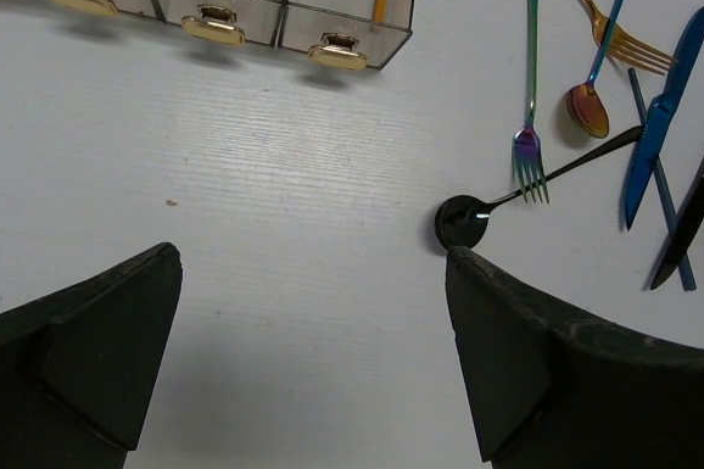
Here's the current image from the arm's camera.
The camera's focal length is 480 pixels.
Question: How far must the fingertips go to be at the dark blue-grey chopstick at 685,269?
Answer: Around 14.9 inches.

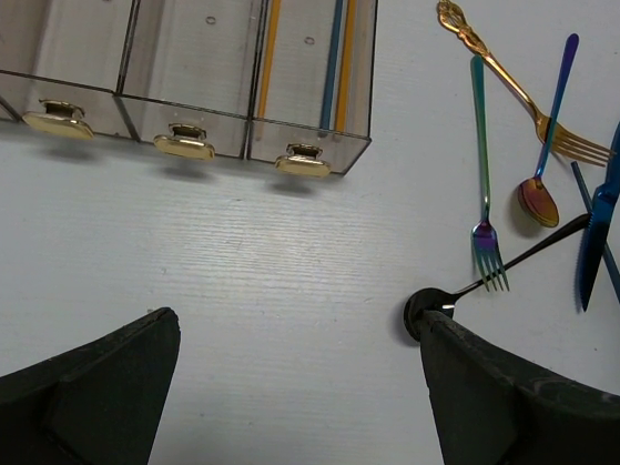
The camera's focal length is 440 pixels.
Question: How far must the fingertips go to be at the blue knife at 606,196?
Answer: Around 14.4 inches.

